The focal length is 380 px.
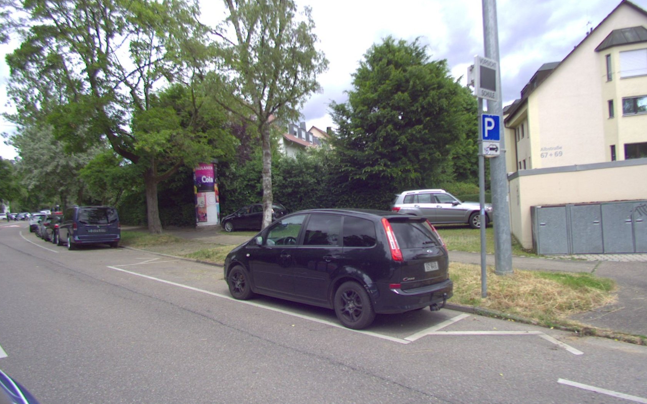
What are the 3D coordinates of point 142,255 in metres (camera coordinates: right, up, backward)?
(-7.24, -2.10, -15.36)

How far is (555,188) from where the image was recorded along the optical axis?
10.3 metres

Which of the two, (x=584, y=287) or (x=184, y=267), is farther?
(x=184, y=267)

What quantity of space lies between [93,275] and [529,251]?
11.9 metres

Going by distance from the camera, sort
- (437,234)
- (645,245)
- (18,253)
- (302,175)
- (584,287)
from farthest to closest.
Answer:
1. (302,175)
2. (18,253)
3. (645,245)
4. (584,287)
5. (437,234)

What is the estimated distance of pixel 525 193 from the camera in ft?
34.7

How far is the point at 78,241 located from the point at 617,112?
2962 centimetres

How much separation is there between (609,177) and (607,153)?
17094 mm

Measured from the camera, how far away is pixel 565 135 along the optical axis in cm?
2421

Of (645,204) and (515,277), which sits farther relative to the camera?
(645,204)

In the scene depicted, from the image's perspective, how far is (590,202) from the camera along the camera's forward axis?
32.9 feet

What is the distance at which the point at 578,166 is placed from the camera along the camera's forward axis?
33.3ft

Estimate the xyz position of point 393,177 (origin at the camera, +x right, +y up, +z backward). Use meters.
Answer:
(4.18, 1.44, -22.93)

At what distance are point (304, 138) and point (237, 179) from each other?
22.0m

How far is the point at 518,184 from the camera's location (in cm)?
1089

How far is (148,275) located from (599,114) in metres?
26.6

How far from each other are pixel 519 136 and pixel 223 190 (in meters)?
22.8

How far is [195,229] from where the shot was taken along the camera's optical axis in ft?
85.8

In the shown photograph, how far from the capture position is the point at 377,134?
73.4 feet

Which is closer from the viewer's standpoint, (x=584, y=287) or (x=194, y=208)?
(x=584, y=287)

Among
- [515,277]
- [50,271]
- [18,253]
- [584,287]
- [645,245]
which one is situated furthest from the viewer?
[18,253]

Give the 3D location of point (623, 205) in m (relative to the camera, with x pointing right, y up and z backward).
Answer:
(7.16, -0.09, -9.09)

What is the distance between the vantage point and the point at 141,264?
41.3ft
